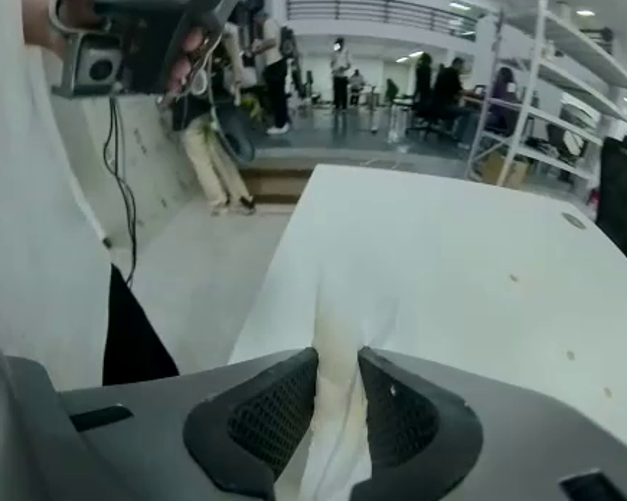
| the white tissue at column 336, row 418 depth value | 116 mm |
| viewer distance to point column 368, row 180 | 329 mm |
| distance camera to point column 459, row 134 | 2501 mm |
